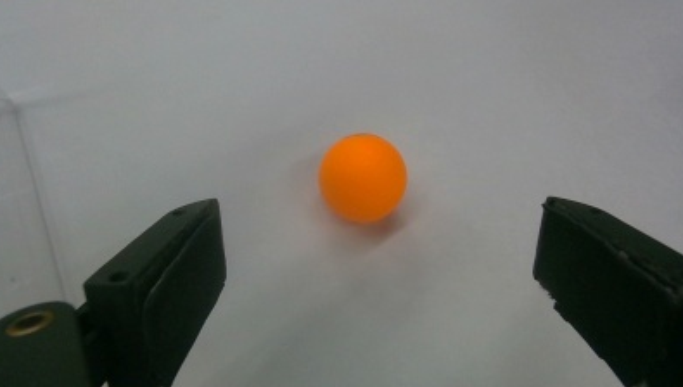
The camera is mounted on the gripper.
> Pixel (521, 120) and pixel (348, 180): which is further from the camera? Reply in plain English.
The farther one is pixel (521, 120).
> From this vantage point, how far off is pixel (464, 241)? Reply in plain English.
Estimated at 18.2 centimetres.
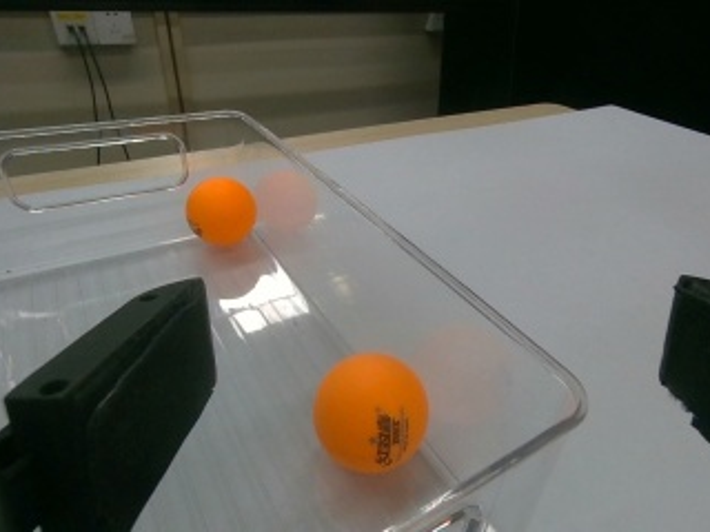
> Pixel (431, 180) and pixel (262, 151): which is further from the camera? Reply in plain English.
The farther one is pixel (431, 180).
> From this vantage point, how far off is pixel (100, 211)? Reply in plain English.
Estimated at 28.5 centimetres.
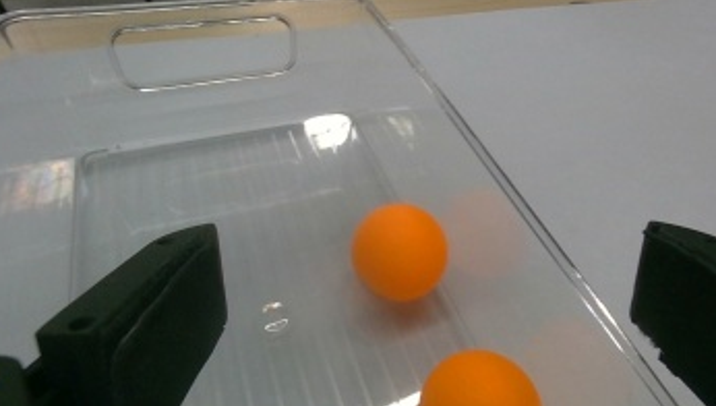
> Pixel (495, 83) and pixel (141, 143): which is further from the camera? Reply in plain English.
The farther one is pixel (495, 83).
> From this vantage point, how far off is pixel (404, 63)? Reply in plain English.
Estimated at 20.3 centimetres.
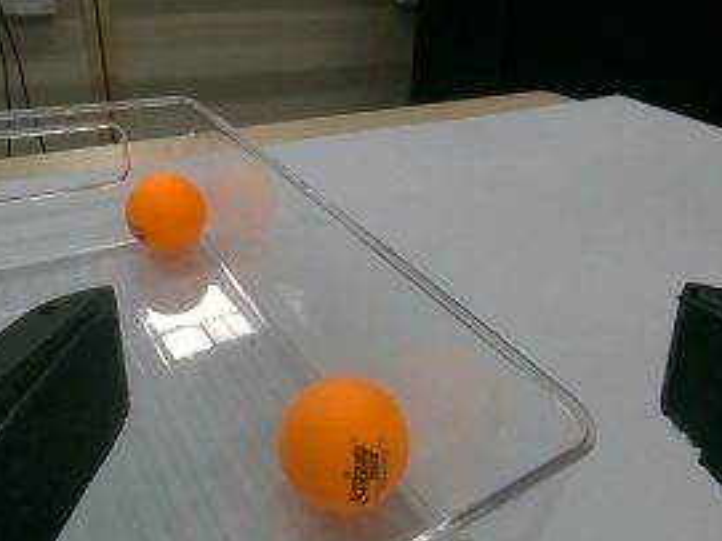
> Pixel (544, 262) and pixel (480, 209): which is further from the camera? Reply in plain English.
The farther one is pixel (480, 209).
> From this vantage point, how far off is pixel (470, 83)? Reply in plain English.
Estimated at 154.8 centimetres.
